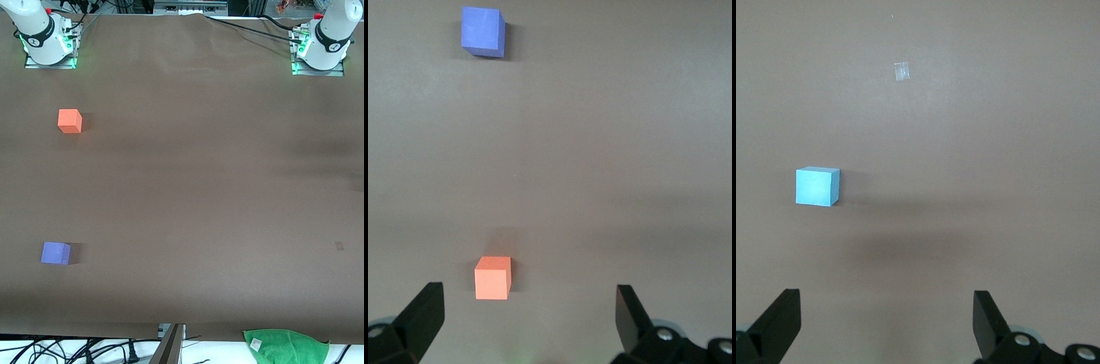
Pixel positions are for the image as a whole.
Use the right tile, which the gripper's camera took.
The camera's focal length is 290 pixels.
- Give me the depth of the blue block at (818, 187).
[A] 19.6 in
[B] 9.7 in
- [A]
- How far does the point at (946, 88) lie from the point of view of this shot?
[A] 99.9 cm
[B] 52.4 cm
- [B]
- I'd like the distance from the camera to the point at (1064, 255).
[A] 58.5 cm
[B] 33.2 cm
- [A]
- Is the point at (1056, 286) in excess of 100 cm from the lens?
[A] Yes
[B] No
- [B]
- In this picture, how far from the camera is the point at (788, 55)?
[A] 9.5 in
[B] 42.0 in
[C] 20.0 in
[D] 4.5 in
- [C]
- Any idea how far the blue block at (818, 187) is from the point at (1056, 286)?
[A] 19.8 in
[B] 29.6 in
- [A]
